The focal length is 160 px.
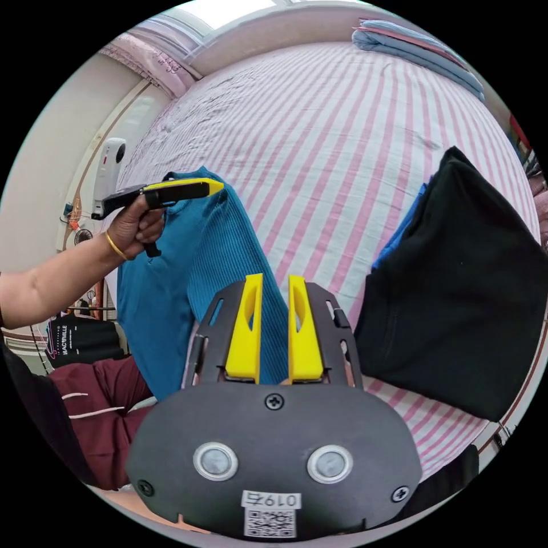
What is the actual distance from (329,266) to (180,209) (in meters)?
0.347

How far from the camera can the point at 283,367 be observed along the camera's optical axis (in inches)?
7.15

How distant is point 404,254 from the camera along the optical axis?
0.368 ft

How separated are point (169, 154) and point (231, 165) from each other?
0.470 meters

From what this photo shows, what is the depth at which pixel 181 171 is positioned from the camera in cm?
35.4

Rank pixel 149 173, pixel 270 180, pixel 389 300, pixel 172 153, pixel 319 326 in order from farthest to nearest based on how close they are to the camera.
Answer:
pixel 149 173 > pixel 172 153 > pixel 270 180 > pixel 389 300 > pixel 319 326

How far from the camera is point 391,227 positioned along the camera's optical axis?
0.149 m

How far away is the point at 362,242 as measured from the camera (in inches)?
6.44

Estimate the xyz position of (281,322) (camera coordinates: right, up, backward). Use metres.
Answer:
(0.007, -0.053, -0.186)

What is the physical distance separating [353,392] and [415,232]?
0.151m

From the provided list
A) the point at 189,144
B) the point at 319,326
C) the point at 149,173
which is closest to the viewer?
the point at 319,326

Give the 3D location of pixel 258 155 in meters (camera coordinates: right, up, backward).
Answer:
(-0.030, 0.221, -0.239)

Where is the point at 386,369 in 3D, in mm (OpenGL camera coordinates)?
(95, -78, -106)

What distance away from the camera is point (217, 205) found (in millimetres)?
260

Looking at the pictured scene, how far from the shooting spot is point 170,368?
0.964 feet

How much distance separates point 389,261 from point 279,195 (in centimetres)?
17.0

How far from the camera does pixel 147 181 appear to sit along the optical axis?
508mm

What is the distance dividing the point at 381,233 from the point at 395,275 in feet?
0.204

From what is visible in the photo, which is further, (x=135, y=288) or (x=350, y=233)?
(x=135, y=288)

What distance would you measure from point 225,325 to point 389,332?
0.429 ft

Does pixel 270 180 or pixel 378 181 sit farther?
pixel 270 180

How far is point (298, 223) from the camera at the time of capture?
0.653 ft

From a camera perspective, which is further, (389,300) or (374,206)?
(374,206)
